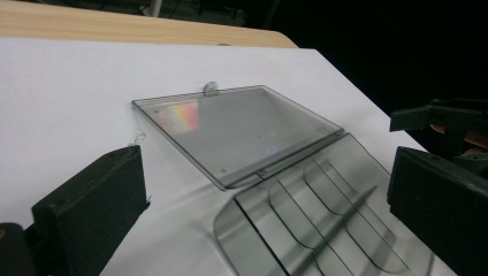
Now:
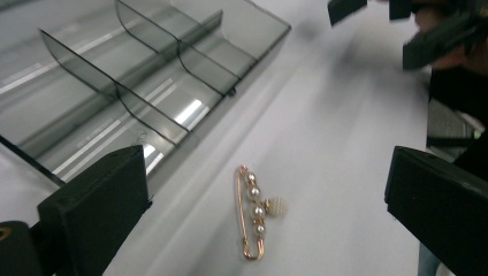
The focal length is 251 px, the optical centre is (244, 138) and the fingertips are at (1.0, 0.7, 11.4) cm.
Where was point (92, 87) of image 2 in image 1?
[290, 232]
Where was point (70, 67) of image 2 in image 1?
[275, 202]
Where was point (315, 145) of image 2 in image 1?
out of view
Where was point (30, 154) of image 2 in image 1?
out of view
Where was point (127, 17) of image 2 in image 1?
[306, 162]
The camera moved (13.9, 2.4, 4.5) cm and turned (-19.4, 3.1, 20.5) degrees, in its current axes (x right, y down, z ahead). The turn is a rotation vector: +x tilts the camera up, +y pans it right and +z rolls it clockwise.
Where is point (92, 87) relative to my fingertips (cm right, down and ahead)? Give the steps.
In image 1: (290, 232)
Lens distortion: small
Corrected for the turn = (290, 232) rotated by (19.4, -3.1, -20.5) degrees = (288, 126)
Disparity in x = 288 - 92 = 196 px
Pixels from centre = 288 - 244 = 44 px
Depth = (focal length * move right - pixels from centre * move ahead) / disparity = (251 * 13.9 - 44 * 4.5) / 196 = (3488.9 - 198) / 196 = 3290.9 / 196 = 16.8 cm
Right of the camera = (x - centre x) * depth / focal length = (92 - 244) * 16.8 / 251 = -10.2 cm
Down from the camera = (y - centre y) * depth / focal length = (87 - 138) * 16.8 / 251 = -3.4 cm
From the fingertips = (right, down, depth) - fingertips = (-10.2, -3.4, 16.8) - (1.0, 0.7, 11.4) = (-11.2, -4.1, 5.4) cm
Would closing now pinch that exact spot? no
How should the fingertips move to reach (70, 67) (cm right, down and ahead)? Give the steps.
In image 1: (275, 202)
Lens distortion: small
Corrected for the turn = (275, 202) rotated by (19.4, -3.1, -20.5) degrees = (266, 105)
Disparity in x = 266 - 70 = 196 px
Pixels from centre = 266 - 244 = 22 px
Depth = (focal length * move right - pixels from centre * move ahead) / disparity = (251 * 13.9 - 22 * 4.5) / 196 = (3488.9 - 99) / 196 = 3389.9 / 196 = 17.3 cm
Right of the camera ≈ -12.1 cm
Down from the camera ≈ -5.0 cm
From the fingertips = (right, down, depth) - fingertips = (-12.1, -5.0, 17.3) - (1.0, 0.7, 11.4) = (-13.1, -5.7, 5.9) cm
Would closing now pinch that exact spot? no
